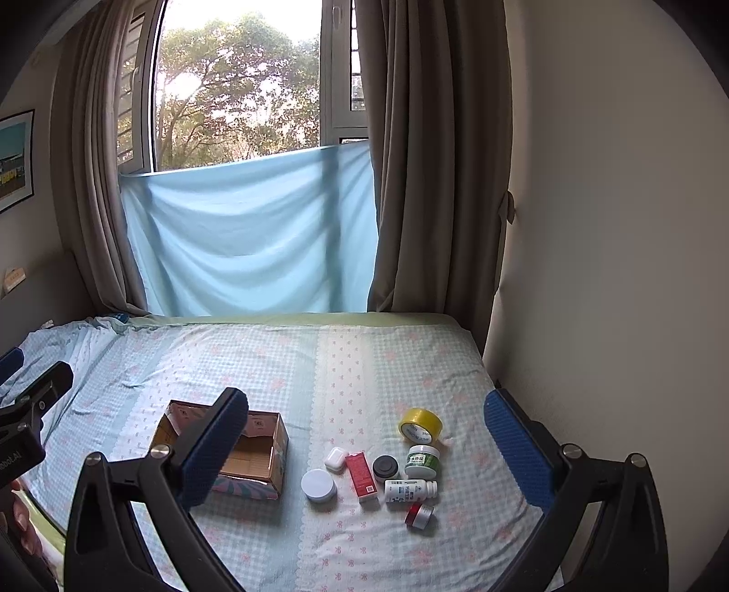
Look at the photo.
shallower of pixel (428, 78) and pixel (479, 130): pixel (428, 78)
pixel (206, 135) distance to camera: 87.5 centimeters
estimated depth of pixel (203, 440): 7.4 centimeters
